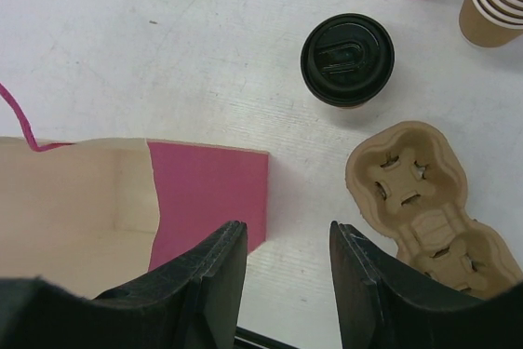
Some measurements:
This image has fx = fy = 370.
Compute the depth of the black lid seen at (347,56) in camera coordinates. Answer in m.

0.339m.

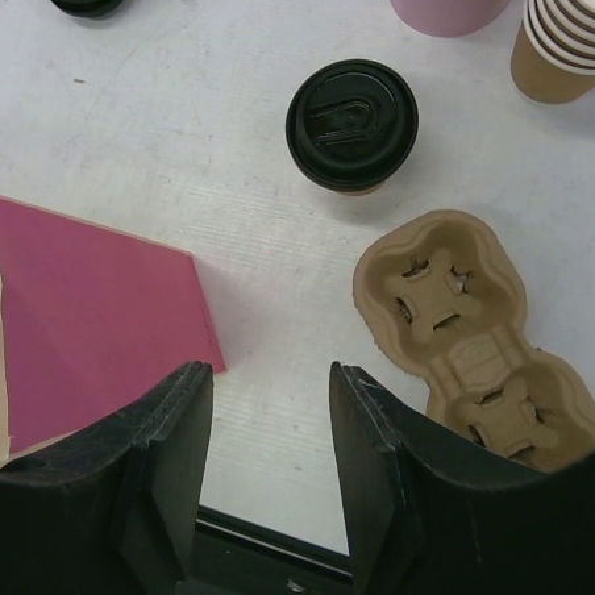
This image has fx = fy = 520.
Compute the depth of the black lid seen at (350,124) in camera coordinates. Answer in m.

0.339m.

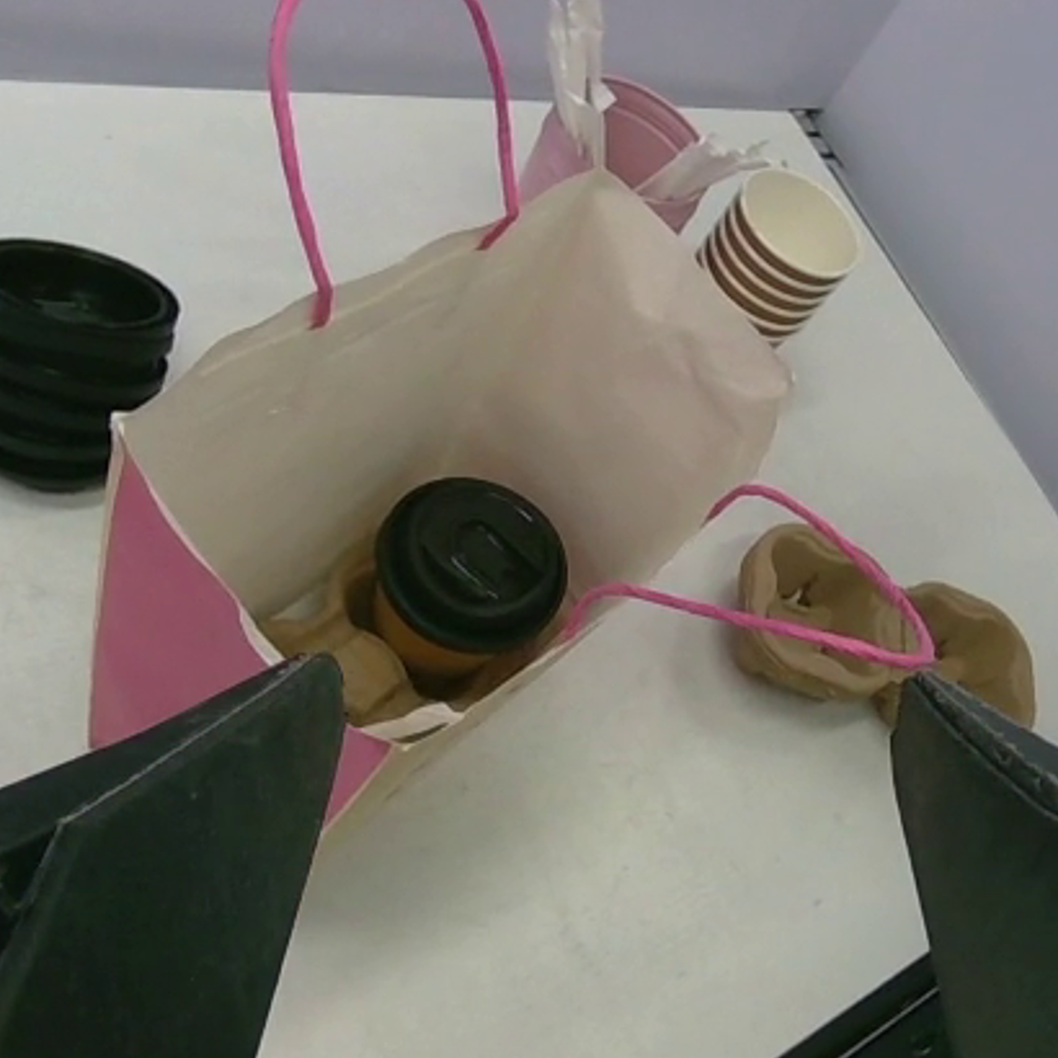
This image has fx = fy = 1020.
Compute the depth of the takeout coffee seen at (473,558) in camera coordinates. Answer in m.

0.459m.

